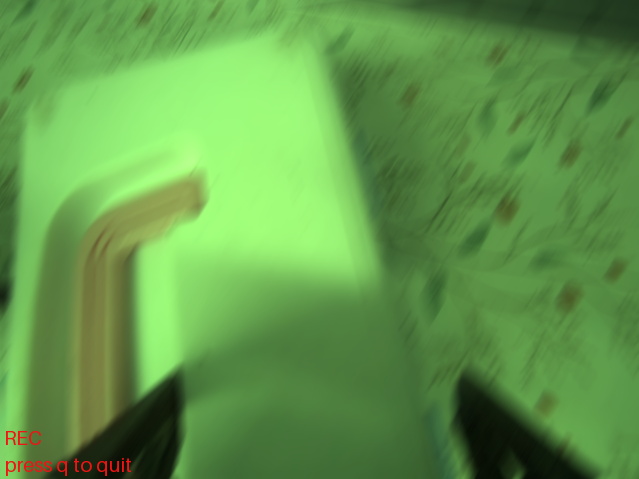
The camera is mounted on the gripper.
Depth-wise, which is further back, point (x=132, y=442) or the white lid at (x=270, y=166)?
the white lid at (x=270, y=166)
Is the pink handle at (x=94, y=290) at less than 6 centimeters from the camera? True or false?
false
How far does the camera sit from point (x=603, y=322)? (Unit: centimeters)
19.3 centimeters
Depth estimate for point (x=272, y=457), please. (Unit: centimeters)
8.1 centimeters
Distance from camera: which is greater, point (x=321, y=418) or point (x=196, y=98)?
point (x=196, y=98)
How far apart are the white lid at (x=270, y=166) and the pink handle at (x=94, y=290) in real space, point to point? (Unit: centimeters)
7.9 centimeters
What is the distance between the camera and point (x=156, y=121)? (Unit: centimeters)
11.0 centimeters
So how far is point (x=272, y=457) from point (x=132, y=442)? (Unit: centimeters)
3.7 centimeters
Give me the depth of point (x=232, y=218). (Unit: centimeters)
9.8 centimeters
